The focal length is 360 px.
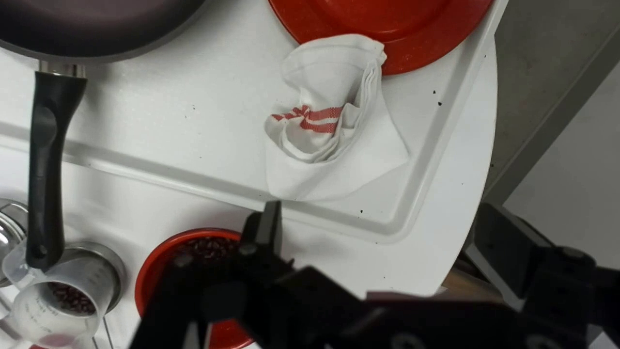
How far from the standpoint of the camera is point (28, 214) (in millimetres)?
318

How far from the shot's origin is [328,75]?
339 mm

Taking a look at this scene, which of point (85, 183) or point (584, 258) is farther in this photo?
point (85, 183)

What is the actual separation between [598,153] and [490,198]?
0.354 metres

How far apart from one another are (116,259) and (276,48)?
12.21 inches

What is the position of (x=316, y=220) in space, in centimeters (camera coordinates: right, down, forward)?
(0.7, 5.3, 41.6)

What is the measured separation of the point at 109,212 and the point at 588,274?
17.37 inches

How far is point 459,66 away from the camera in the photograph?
0.394 meters

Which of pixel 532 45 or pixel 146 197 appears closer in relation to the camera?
pixel 146 197

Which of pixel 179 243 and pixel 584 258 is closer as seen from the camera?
pixel 584 258

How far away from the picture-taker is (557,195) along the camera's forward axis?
1.081 m

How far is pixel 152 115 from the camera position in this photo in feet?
1.273

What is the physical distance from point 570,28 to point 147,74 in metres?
1.337

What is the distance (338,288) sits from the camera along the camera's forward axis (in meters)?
0.093

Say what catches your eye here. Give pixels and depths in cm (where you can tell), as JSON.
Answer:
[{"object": "measuring cup", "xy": [53, 309], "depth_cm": 38.3}, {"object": "white tray", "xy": [193, 188], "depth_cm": 39.4}, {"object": "white towel", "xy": [334, 169]}]

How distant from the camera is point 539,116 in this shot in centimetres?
123.6

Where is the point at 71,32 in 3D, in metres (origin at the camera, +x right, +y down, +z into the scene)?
(-0.229, -0.137, 0.341)

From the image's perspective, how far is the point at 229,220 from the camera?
0.432m
